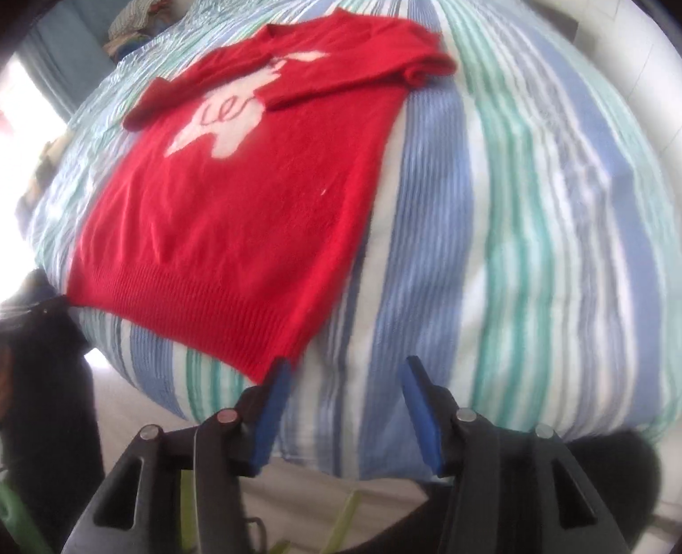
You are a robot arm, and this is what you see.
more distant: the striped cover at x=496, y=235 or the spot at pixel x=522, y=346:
the striped cover at x=496, y=235
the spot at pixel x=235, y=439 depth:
2.7 inches
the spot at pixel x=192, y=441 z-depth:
2.6 inches
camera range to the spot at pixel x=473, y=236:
6.0 inches
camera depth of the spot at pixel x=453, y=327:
5.5 inches
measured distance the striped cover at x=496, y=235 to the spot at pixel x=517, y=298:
1.6 inches
